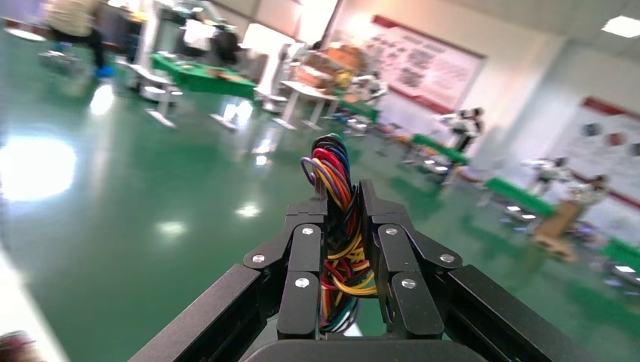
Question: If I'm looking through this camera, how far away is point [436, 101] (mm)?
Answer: About 5360 millimeters.

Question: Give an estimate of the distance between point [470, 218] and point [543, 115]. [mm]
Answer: My estimate is 2065 millimeters.

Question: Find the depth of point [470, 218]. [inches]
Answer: Somewhere near 164.0 inches.

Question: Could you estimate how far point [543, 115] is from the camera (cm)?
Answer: Maybe 477.0 centimeters.

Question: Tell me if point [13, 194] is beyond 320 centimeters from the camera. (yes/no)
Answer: No

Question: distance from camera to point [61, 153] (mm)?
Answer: Depth: 2234 millimeters.

